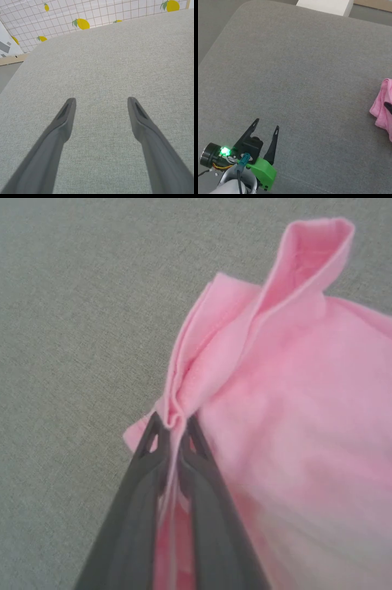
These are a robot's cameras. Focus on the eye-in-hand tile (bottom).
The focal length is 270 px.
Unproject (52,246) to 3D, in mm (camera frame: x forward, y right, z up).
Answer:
(245, -141, 146)

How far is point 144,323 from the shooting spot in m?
0.190

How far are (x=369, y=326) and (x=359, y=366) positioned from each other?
25 millimetres

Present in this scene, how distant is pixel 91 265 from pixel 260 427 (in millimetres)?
196

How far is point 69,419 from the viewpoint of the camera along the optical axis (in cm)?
17.9

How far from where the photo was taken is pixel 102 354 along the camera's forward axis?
0.189m

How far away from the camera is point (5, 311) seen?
230 millimetres

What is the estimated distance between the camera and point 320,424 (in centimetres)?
14.4

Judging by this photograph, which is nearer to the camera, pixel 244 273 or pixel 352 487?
pixel 352 487

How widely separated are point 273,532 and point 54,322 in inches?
8.42

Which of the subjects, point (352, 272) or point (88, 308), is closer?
point (352, 272)

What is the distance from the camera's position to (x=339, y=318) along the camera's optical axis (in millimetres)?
159

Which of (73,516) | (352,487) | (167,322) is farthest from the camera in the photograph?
(167,322)

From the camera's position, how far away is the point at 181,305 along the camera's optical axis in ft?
0.621

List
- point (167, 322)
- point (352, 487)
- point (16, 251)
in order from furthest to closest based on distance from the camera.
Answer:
point (16, 251) > point (167, 322) > point (352, 487)

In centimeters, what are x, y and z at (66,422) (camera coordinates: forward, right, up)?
(17.9, -9.1, -2.0)

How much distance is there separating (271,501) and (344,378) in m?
0.075

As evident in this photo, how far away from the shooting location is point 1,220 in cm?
29.3

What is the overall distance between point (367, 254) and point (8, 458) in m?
0.285

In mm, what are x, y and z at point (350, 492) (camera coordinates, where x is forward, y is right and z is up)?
(134, 72, -46)

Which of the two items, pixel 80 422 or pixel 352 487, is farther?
pixel 80 422

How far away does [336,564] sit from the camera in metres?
0.130

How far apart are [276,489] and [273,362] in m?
0.066
